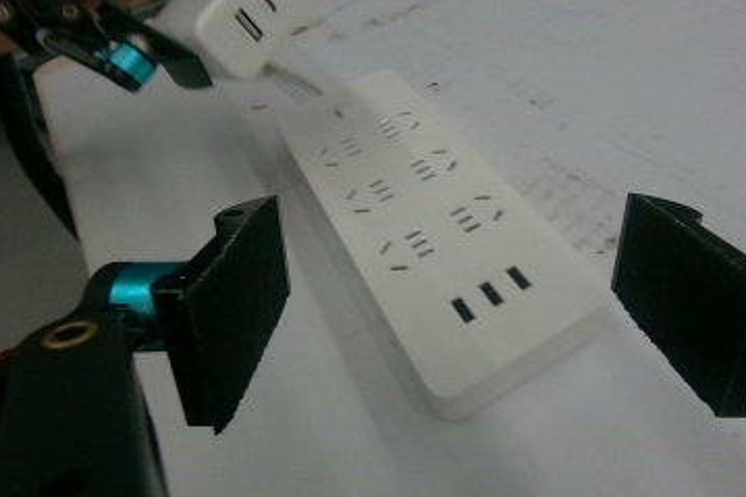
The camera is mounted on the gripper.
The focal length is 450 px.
Question: If a caption for this image read 'the white power strip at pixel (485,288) is on the right, the charger is on the left', would the caption contain an error?
Answer: No.

Question: Sorting the charger and the white power strip by pixel x in ascending order, which comes first, the charger or the white power strip?
Answer: The charger.

